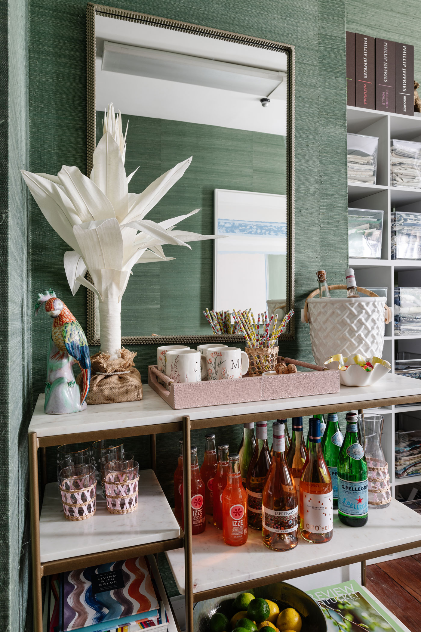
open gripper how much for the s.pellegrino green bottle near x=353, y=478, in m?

0.08

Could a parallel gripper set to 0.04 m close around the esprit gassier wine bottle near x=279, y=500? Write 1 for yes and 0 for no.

0

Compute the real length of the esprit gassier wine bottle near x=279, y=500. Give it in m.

0.32

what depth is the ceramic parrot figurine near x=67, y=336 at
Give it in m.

1.12

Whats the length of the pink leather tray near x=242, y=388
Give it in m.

0.43

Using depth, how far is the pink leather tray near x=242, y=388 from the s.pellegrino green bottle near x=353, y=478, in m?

0.46

